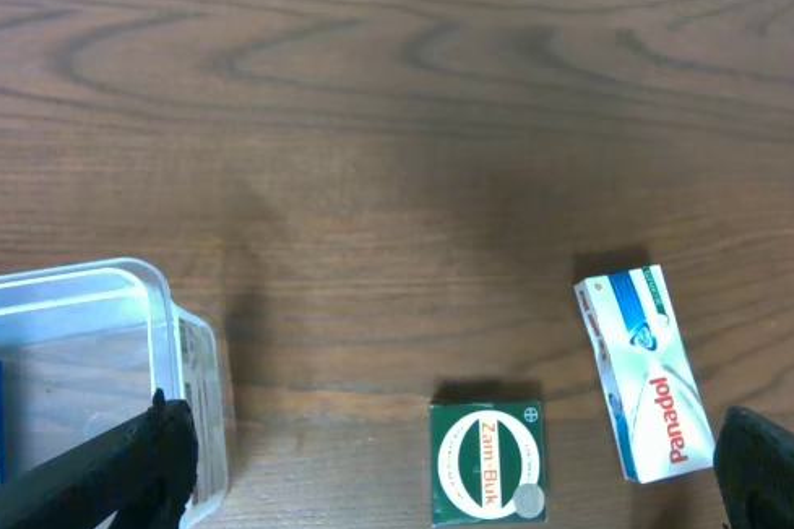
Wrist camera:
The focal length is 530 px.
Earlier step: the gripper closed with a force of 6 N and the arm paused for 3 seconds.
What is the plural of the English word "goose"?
The plural of "goose" is "geese".

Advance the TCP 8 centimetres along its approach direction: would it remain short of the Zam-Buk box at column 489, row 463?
yes

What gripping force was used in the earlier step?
The gripper closed with a force of 6 N.

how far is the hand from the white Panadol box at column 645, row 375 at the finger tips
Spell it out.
twenty-four centimetres

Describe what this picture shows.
A clear plastic container and two small product boxes sit on a dark wood-grain surface, with black gripper fingers at the lower edges.

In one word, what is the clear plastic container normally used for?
Storage

